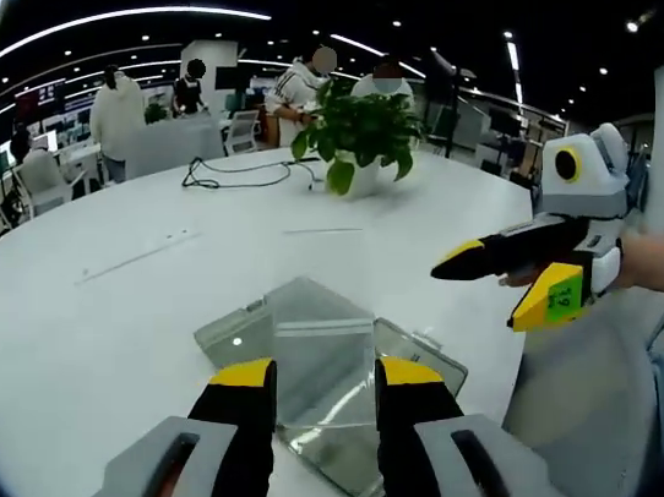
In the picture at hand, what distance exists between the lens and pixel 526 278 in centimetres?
17.2

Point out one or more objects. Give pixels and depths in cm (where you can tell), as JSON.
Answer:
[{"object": "box", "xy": [415, 351], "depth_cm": 24.3}, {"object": "divider", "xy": [324, 336]}]

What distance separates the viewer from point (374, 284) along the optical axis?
39.1 centimetres

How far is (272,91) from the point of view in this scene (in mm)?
1347

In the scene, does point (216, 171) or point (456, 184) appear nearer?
point (216, 171)

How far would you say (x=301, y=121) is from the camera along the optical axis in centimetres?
138.5

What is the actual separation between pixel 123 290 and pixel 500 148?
5.716 metres

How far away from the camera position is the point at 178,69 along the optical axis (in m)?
3.861

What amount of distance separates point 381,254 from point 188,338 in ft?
1.139

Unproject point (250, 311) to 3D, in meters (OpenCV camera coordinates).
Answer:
(-0.093, 0.073, 0.281)

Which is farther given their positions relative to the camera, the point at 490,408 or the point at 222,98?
the point at 222,98

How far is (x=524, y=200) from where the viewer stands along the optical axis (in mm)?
1039

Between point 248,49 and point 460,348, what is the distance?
616.1 centimetres

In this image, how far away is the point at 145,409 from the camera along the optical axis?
6.69 inches

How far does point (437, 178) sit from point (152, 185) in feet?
3.762

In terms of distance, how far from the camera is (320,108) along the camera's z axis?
642 millimetres

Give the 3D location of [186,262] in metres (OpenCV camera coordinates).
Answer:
(-0.243, 0.024, 0.385)

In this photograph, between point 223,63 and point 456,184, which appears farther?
point 223,63
